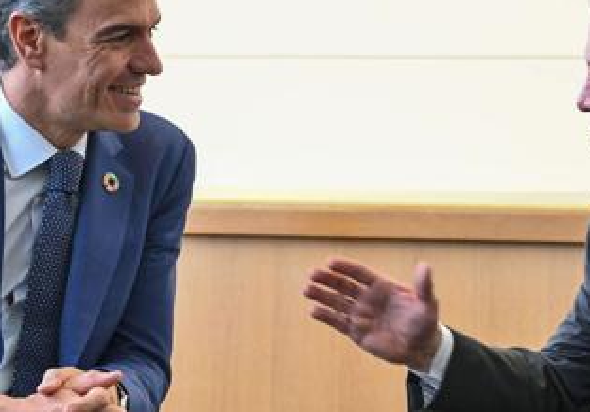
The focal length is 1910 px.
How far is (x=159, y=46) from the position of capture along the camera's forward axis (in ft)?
15.2

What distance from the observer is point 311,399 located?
4.15 metres

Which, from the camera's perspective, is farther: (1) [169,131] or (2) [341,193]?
(2) [341,193]

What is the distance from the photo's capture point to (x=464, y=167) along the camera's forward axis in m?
4.41

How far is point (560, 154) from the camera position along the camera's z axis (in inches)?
172

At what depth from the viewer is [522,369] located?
306cm

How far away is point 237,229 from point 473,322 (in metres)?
0.56

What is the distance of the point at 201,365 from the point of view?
13.9ft

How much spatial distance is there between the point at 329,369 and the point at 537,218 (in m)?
0.57

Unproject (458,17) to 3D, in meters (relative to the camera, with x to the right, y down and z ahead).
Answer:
(0.38, -0.44, 4.42)

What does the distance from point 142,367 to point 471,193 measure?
4.60 ft

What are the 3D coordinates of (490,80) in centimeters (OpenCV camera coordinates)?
(45, -29, 441)

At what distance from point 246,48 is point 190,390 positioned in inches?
34.0

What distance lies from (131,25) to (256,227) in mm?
1091

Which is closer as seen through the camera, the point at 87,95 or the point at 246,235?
the point at 87,95

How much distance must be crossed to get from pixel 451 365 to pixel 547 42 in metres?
1.54

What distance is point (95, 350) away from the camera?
315cm

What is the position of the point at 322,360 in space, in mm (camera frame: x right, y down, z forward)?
(60, 336, 4147)

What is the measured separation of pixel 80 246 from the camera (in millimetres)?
3106

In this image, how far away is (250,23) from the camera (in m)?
4.58

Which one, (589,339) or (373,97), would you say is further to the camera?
(373,97)
